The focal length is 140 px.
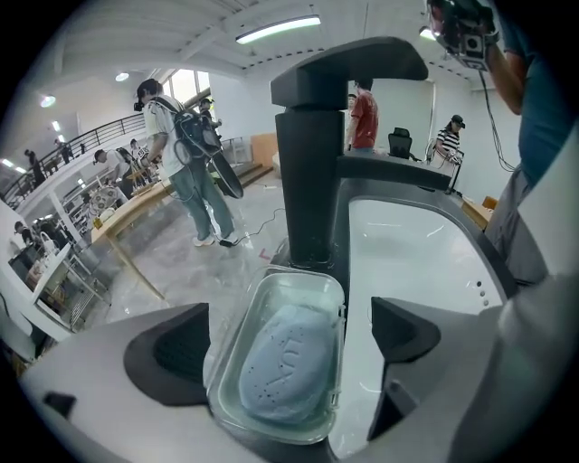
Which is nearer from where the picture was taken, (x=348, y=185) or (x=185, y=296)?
(x=348, y=185)

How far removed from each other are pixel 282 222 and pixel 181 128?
132.3 centimetres

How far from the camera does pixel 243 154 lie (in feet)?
11.351

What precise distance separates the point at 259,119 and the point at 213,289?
398.6 cm

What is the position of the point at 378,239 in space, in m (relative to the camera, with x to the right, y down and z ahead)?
(0.220, 0.012, 0.318)

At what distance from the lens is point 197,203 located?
3.329ft

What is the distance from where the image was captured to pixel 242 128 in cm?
315.0

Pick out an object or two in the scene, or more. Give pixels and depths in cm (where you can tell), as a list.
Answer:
- soap [285,366]
- floor [182,272]: 112.3 cm

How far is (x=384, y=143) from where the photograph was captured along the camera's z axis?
250.4cm

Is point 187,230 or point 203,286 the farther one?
point 187,230

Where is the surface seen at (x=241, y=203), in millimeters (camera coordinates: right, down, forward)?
(-809, -480, 2054)

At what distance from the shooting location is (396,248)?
1.014ft

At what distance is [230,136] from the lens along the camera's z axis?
3.324 metres

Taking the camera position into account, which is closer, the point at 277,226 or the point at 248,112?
the point at 277,226

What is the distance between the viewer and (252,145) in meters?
3.334

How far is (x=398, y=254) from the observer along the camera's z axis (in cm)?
30.7

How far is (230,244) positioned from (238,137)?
341.2cm

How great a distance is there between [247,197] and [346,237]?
7.438 feet
